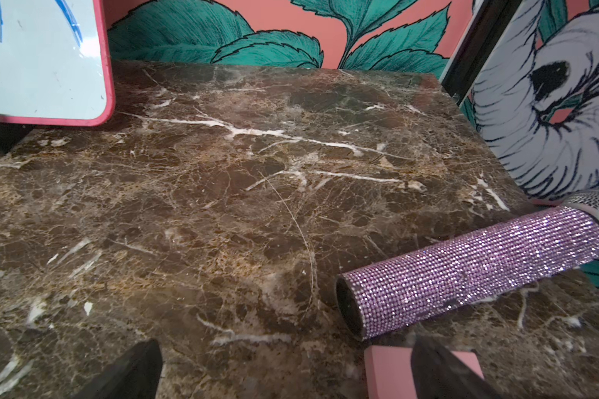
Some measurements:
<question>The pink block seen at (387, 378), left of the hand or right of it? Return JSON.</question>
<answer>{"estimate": "right"}</answer>
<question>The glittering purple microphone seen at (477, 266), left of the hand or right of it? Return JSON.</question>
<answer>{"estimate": "right"}</answer>
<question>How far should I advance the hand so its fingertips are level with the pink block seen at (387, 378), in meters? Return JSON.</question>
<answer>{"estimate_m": 0.024}</answer>
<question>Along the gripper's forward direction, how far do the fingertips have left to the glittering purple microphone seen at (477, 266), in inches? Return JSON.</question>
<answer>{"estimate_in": 2.6}</answer>
